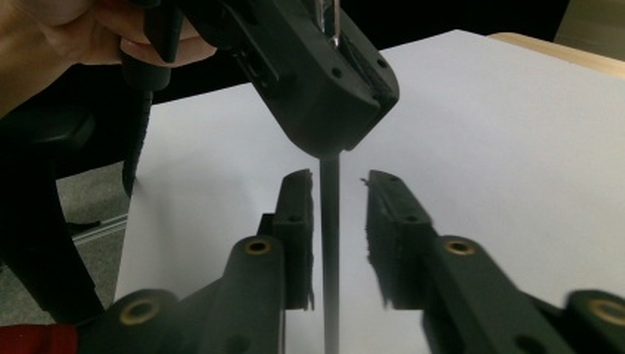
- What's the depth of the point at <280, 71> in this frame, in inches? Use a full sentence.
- The point at <280, 71> sits 3.1 in from the camera.
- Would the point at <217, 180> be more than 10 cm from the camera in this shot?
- yes
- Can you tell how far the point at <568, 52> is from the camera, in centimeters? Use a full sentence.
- The camera is separated from the point at <568, 52> by 45.2 cm.
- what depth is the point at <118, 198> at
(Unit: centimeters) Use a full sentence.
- The distance from the camera to the point at <118, 198> is 141.0 cm.
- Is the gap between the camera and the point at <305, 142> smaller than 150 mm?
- yes
